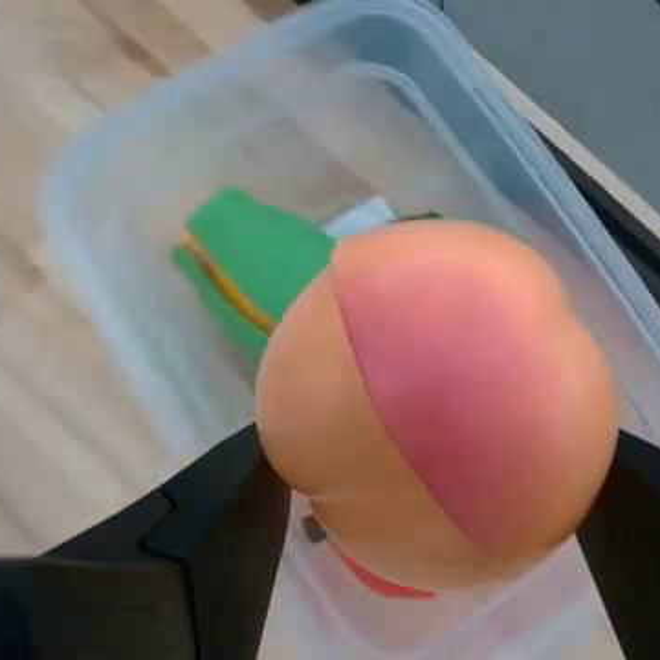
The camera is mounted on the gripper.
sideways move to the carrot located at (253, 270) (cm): 5.1 left
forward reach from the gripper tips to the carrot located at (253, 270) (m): 0.092
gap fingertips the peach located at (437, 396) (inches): 1.4
